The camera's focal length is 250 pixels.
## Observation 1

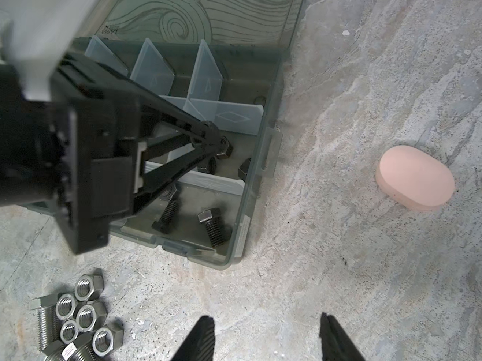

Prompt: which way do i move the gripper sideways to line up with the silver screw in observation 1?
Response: Left

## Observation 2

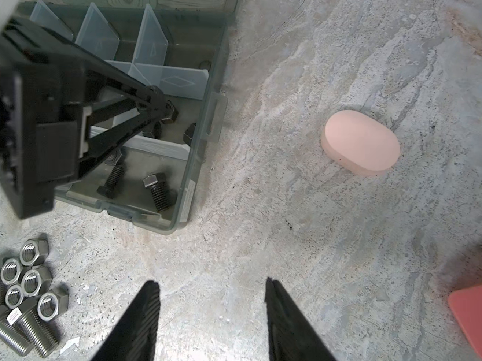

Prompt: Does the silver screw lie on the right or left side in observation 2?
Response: Left

